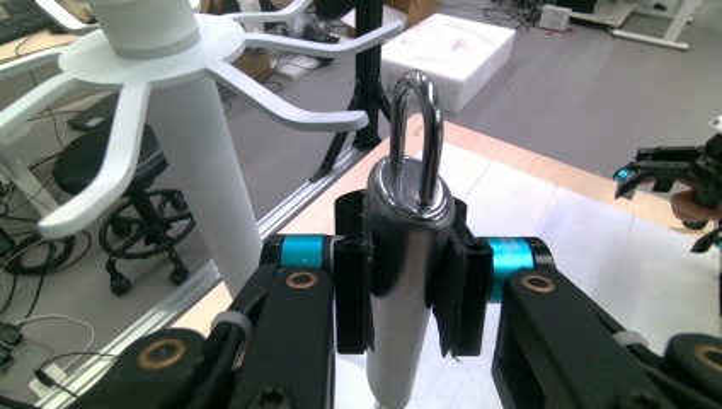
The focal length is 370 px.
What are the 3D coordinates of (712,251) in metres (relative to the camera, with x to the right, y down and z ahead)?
(0.550, 0.076, 0.570)

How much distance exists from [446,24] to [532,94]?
2.456 feet

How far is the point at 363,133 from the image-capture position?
170.8cm

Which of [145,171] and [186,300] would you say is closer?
[145,171]

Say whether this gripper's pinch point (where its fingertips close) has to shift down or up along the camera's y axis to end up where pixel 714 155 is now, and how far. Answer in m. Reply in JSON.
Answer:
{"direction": "up", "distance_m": 0.057}

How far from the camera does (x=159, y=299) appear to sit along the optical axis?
121.3cm

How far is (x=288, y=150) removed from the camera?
1784 millimetres

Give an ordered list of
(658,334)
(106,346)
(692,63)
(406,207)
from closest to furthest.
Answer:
(406,207) < (658,334) < (106,346) < (692,63)

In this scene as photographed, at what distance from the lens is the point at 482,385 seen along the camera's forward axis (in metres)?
0.423

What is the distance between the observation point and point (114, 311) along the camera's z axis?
1.184 metres

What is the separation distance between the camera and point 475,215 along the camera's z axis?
2.026ft

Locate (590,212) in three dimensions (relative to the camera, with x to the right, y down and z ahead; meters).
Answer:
(0.394, 0.016, 0.626)

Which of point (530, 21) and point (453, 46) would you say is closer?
point (453, 46)

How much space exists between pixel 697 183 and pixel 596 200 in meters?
0.259

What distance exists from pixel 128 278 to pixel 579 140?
82.58 inches

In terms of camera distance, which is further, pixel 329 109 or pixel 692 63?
pixel 692 63

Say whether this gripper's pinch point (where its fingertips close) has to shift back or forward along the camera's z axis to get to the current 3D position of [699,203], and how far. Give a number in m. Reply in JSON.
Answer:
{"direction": "forward", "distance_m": 0.320}

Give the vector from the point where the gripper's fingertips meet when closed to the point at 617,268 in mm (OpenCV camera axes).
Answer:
(373, 91, 431)

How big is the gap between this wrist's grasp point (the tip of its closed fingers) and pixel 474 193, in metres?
0.578

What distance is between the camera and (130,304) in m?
1.200

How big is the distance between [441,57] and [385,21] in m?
0.643

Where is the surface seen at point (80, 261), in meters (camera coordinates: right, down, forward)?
(-1.008, 0.212, 1.322)

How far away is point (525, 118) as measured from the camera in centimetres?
201.4

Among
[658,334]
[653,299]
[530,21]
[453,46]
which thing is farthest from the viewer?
[530,21]

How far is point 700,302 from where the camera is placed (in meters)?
0.504

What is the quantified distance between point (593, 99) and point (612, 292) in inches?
81.87

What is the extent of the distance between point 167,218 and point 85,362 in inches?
18.94
